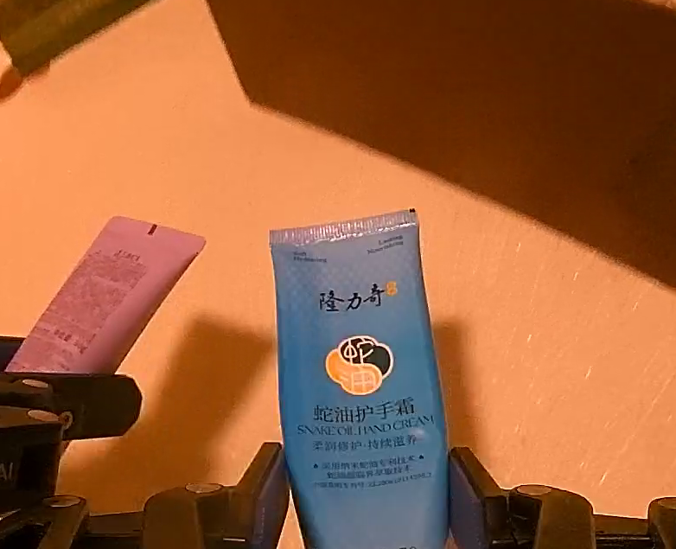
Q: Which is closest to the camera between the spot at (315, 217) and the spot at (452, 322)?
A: The spot at (452, 322).
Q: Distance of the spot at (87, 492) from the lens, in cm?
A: 23.4cm.
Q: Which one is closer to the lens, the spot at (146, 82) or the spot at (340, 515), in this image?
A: The spot at (340, 515).
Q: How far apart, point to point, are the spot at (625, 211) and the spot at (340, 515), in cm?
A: 15.1cm.
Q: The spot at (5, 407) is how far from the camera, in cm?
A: 11.4cm.
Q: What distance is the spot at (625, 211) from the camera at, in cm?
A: 21.3cm.
